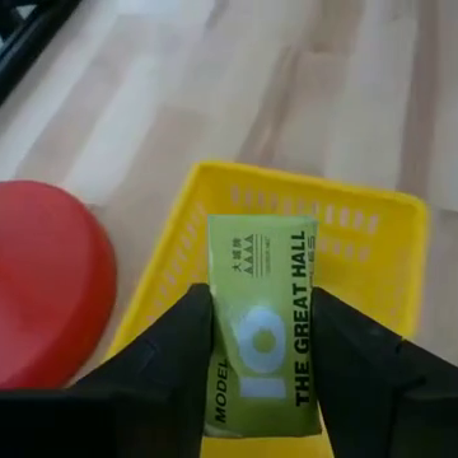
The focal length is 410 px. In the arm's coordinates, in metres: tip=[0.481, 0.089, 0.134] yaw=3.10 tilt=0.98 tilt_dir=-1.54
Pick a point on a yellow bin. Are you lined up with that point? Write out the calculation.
Yellow bin: pixel (372, 241)
Going straight down, the gripper lands at: (259, 305)
Offset right in the picture: about 0.060 m
Offset up in the picture: about 0.075 m
Picture right, in the arm's axes = (cos(yaw), sin(yaw)) = (cos(3.10), sin(3.10)) = (-0.999, 0.042)
Picture up, in the arm's axes = (-sin(yaw), cos(yaw)) = (-0.042, -0.999)
Move = offset right * picture right + offset up * picture up = 0.060 * (-0.999, 0.042) + 0.075 * (-0.042, -0.999) = (-0.063, -0.072) m
Goal = tip + move = (0.481, 0.089) + (-0.063, -0.072) = (0.418, 0.017) m
Distance to move = sqrt((-0.063)^2 + (-0.072)^2) = 0.096 m
Lined up (within 0.02 m)? 0.096 >= 0.02, so no
